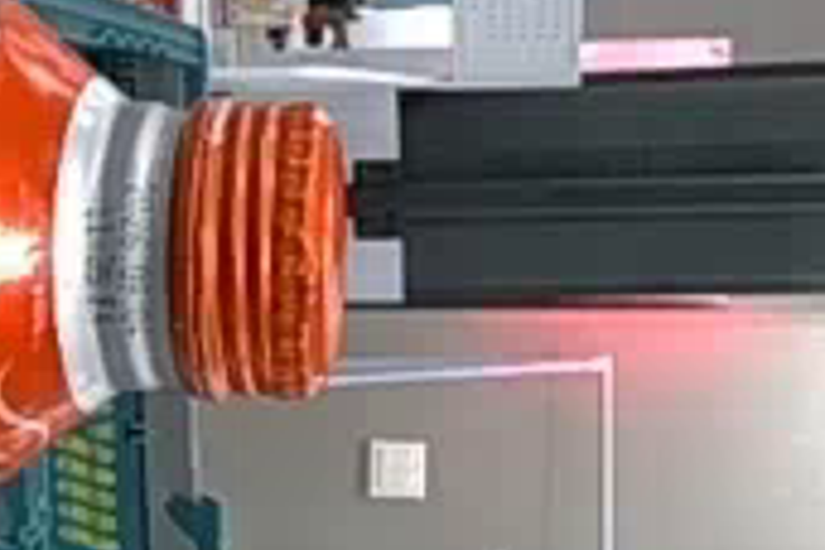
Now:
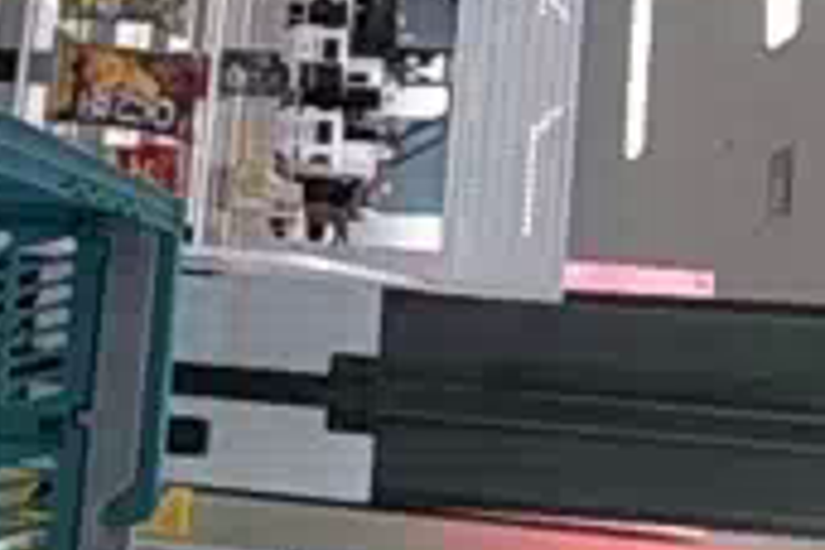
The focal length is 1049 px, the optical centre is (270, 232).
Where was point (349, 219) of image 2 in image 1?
[347, 21]
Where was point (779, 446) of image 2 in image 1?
[807, 208]
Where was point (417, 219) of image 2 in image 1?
[417, 13]
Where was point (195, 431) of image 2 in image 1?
hidden
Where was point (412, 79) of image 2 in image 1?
out of view
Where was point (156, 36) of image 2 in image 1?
out of view
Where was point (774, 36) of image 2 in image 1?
out of view
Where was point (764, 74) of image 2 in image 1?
out of view
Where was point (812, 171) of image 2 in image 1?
out of view
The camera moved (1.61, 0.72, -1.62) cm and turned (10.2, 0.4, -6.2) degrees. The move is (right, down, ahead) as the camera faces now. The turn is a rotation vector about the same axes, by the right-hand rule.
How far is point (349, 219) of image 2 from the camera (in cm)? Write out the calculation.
In image 1: (347, 21)
Lens distortion: small
With the camera's turn undone = (347, 21) rotated by (-10.2, -0.4, 6.2) degrees = (350, 219)
Disparity in x = 350 − 349 = 1 px, too small to triangulate
Estimated depth ≈ 506.7 cm
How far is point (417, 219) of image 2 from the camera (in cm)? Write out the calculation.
In image 1: (417, 13)
Lens distortion: small
With the camera's turn undone = (417, 13) rotated by (-10.2, -0.4, 6.2) degrees = (419, 219)
Disparity in x = 419 − 417 = 2 px, too small to triangulate
Estimated depth ≈ 502.6 cm
